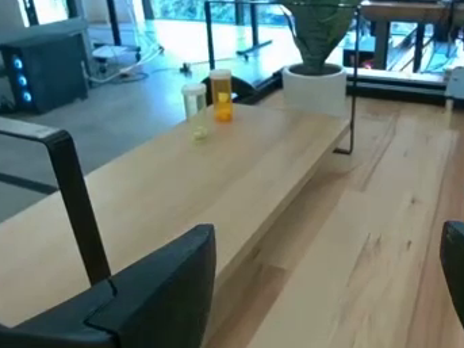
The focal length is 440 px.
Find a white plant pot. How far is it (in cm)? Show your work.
Pixel: (314, 85)
Opposite edges: (283, 90), (345, 90)
Apparent size = 345 - 283 = 62 px
Real size ≈ 9.1 cm
Depth = focal length · real size / apparent size = 440 · 9.1 / 62 = 64.6 cm
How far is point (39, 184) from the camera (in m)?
2.190
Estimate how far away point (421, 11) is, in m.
1.947
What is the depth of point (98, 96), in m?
3.458
